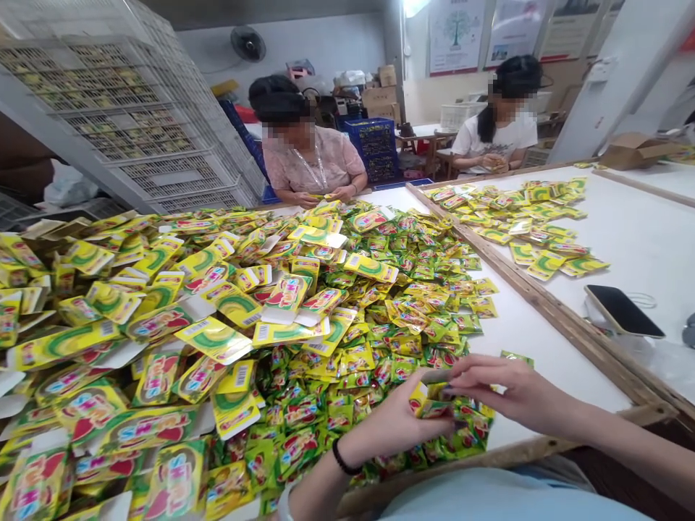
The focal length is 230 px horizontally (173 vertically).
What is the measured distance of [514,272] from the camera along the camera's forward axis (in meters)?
0.53

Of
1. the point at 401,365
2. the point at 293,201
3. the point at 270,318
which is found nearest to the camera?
the point at 401,365

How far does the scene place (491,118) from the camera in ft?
3.43

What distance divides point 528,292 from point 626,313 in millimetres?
165

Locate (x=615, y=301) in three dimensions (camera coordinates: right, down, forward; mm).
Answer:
(536, 110, 371)

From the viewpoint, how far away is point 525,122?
100.2 cm

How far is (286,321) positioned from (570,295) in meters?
0.65

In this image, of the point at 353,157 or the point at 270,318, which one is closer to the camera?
the point at 270,318

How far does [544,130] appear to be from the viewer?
3124 millimetres

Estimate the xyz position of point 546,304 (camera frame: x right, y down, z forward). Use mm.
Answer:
(435, 129, 432)

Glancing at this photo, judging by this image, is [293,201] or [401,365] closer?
[401,365]

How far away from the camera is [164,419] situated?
0.39 m

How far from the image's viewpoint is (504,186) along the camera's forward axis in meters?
1.00

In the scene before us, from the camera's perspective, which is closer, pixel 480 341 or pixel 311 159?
pixel 480 341

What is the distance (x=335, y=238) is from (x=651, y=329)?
658mm

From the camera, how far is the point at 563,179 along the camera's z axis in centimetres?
93.2

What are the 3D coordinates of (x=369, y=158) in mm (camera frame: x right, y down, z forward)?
(289, -1672, 2780)

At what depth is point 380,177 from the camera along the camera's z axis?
2.99 meters

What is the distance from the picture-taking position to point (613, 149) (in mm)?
916

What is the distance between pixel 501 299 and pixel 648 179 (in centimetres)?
116.4

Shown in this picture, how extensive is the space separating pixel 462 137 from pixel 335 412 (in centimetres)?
156.3

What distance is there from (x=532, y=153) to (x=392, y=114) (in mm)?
2405

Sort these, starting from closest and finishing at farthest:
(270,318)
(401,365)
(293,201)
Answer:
(401,365) → (270,318) → (293,201)
